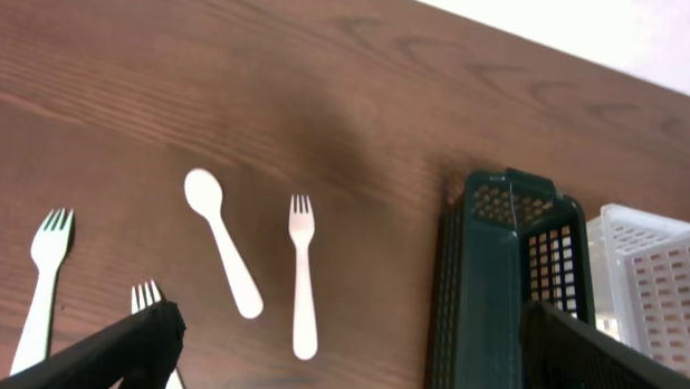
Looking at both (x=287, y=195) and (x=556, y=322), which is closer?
(x=556, y=322)

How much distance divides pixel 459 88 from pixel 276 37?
9.98 inches

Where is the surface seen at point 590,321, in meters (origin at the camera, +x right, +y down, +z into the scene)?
(0.212, 0.110, 0.309)

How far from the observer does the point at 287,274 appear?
35.6cm

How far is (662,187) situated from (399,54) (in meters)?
0.422

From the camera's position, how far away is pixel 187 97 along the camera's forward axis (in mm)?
404

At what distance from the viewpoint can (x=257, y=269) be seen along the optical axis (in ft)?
1.152

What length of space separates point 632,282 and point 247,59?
1.736 ft

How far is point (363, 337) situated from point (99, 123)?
1.128 feet

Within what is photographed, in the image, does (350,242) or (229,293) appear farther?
(350,242)

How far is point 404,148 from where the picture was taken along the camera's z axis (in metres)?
0.440

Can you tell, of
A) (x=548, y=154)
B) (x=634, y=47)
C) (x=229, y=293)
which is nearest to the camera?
(x=229, y=293)

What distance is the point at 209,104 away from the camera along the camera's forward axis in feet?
1.336

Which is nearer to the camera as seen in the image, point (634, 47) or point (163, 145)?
point (163, 145)

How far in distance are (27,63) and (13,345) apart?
284mm

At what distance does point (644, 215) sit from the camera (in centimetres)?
36.6

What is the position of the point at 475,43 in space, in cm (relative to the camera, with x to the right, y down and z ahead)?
(19.4, -22.6, 53.6)

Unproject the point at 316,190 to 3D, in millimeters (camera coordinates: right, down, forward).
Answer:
(-31, -4, 395)

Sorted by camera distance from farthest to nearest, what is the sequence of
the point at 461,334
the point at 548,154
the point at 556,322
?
the point at 548,154, the point at 461,334, the point at 556,322

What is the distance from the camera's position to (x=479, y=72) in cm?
51.5

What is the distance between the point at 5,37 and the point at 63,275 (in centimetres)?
27.5

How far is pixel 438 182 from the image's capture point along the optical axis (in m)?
0.432

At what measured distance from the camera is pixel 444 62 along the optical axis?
50.8cm
